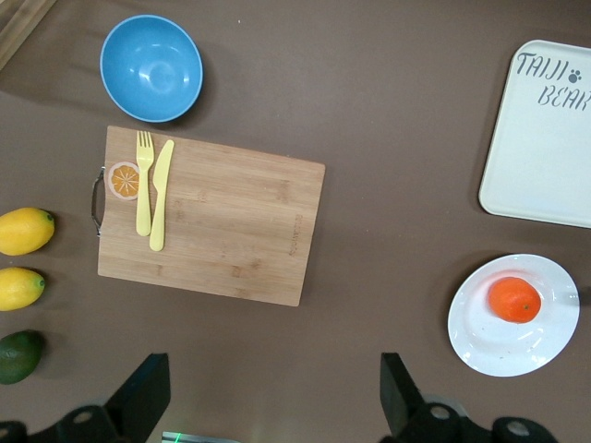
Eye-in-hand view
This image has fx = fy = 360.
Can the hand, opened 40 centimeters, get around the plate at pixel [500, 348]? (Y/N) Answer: Y
